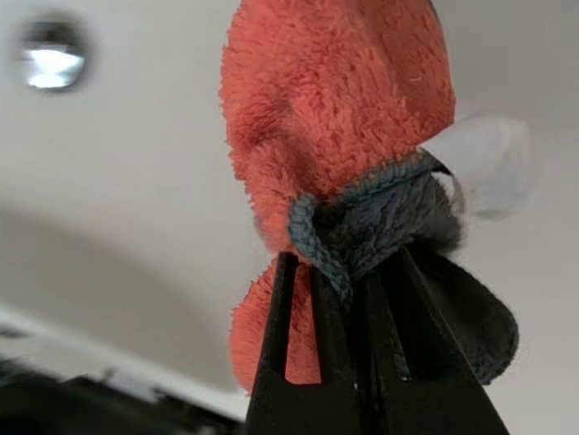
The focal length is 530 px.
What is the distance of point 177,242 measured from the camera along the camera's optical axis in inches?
19.31

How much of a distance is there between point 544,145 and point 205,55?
0.920 feet

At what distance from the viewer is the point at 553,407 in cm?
35.8

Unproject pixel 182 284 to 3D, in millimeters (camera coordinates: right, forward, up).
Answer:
(-98, 488, -62)

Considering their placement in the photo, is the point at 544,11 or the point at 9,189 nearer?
the point at 544,11

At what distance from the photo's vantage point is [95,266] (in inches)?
20.02

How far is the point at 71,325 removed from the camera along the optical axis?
17.14 inches

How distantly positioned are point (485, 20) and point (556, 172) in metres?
0.109

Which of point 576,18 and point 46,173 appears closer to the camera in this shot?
point 576,18

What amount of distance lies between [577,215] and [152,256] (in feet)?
1.180

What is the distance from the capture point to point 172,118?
0.481 m

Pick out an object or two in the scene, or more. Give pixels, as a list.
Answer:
- grey hem (347, 256)
- bunched towel (339, 89)

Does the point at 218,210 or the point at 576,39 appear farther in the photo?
the point at 218,210

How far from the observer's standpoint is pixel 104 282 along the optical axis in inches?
19.44

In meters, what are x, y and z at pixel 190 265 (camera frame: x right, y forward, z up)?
(-0.090, 0.485, -0.044)

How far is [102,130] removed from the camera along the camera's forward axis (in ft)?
1.683

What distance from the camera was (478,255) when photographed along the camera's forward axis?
36.2 centimetres

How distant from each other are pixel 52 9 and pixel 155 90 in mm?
138
